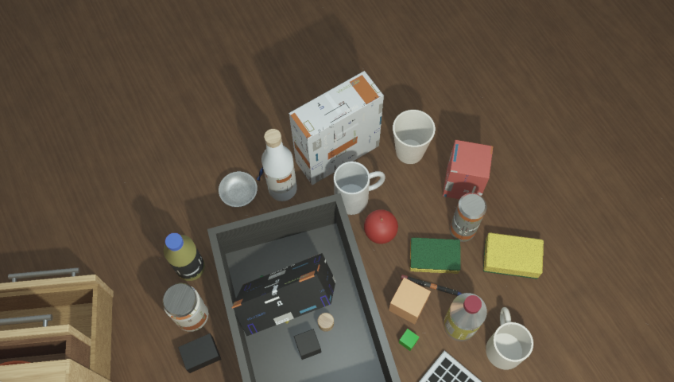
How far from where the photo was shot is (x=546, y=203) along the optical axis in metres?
1.51

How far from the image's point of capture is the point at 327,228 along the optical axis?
1489mm

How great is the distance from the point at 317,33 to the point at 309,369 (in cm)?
76.6

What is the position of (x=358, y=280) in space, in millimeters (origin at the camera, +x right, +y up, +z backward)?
(40, -168, -1370)

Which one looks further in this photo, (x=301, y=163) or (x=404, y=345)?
(x=301, y=163)

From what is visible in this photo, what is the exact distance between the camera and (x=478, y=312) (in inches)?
50.43

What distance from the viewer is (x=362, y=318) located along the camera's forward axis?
4.636ft

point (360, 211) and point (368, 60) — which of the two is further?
point (368, 60)

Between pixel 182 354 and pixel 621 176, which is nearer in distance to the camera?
pixel 182 354

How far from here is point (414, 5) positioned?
5.618 feet

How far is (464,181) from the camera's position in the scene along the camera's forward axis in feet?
4.70

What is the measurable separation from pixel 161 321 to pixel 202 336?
8.6 cm

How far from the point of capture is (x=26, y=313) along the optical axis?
1419 mm

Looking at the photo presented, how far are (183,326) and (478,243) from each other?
602 mm

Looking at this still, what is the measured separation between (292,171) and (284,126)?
0.19 m

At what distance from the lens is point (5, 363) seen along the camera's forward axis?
122.5 centimetres

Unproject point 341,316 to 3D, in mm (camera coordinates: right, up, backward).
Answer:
(8, -243, -1415)
